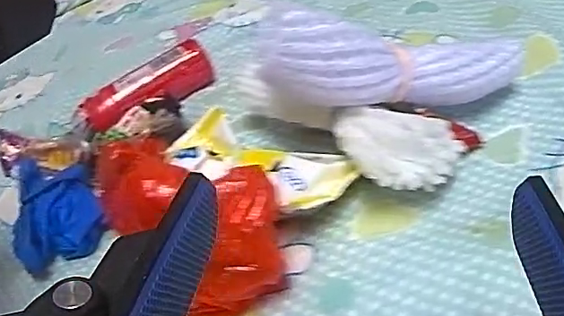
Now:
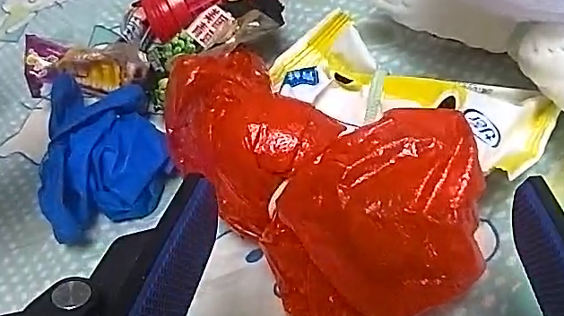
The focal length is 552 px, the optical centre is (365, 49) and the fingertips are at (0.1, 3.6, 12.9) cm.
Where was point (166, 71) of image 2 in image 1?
[100, 154]
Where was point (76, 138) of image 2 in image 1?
[38, 201]
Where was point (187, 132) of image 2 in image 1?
[114, 193]
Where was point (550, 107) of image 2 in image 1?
[355, 165]
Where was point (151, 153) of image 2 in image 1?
[91, 209]
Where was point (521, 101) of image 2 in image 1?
[331, 162]
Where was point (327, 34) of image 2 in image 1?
[208, 124]
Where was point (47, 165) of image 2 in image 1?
[18, 223]
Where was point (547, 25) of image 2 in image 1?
[349, 108]
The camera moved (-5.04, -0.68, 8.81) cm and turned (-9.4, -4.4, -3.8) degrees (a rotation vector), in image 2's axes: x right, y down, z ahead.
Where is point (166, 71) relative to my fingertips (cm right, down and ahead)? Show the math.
Same point in image 1: (100, 154)
Lens distortion: too large to triangulate
Depth ~ 25.2 cm
Right of the camera ~ -9.5 cm
Down from the camera ~ 1.1 cm
From the fingertips = (right, down, depth) - fingertips = (-9.5, 1.1, 25.2) - (0.1, 3.6, 12.9) = (-9.6, -2.5, 12.3) cm
Is that point where the fingertips would close? no
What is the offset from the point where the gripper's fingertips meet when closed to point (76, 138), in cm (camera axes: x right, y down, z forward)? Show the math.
Same point in image 1: (38, 201)
Lens distortion: too large to triangulate
Depth ~ 20.0 cm
Right of the camera ~ -11.7 cm
Down from the camera ~ 3.6 cm
From the fingertips = (right, down, depth) - fingertips = (-11.7, 3.6, 20.0) - (0.1, 3.6, 12.9) = (-11.8, 0.0, 7.1) cm
Is that point where the fingertips would close? no
